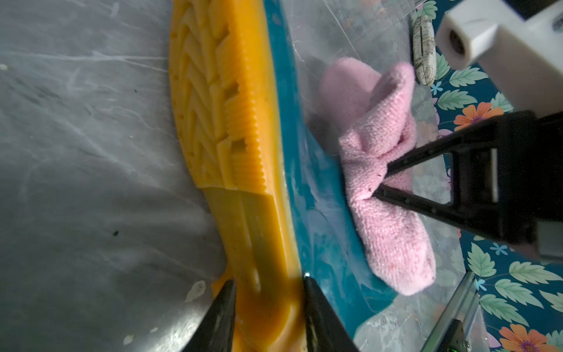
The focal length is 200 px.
How far should I advance the hand so its fingertips are level with the pink cloth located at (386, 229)? (Unit: mm) Number only.
56
The pink cloth is to the right of the end effector, true? Yes or no?
yes
need to line the fingers up with the yellow boot sole, which way, left or right?
left
What forward distance along the gripper's axis separates the fingertips from the yellow boot sole? (Unit: mm) Number only.
20
